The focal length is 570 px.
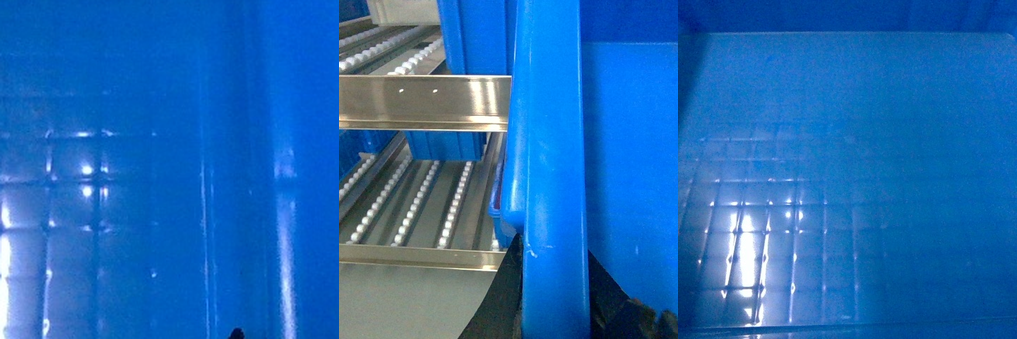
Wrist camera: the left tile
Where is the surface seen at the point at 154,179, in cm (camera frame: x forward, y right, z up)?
(25.2, -0.6, -0.5)

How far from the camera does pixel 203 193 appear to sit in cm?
24.8

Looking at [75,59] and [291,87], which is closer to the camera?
[291,87]

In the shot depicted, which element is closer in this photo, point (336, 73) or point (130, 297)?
point (336, 73)

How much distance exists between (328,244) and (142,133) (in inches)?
7.49

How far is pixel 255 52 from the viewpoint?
8.9cm

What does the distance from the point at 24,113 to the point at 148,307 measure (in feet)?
0.344

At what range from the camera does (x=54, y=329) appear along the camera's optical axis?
0.229 meters

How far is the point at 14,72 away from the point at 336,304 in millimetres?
231

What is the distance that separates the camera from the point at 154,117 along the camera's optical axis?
264mm

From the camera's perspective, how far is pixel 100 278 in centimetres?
23.6

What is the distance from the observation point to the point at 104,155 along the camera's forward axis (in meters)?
0.258

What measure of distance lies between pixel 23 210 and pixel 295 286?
0.191 m

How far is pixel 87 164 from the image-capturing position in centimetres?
25.6

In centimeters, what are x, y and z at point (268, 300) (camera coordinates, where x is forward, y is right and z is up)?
(7.8, 1.4, -1.9)

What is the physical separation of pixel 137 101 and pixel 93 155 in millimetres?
32

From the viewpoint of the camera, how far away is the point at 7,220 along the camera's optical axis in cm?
24.8

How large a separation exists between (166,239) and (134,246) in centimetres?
1.4

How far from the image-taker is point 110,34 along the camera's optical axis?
0.280 m

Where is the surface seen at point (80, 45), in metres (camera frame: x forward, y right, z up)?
(0.279, -0.040, 0.057)
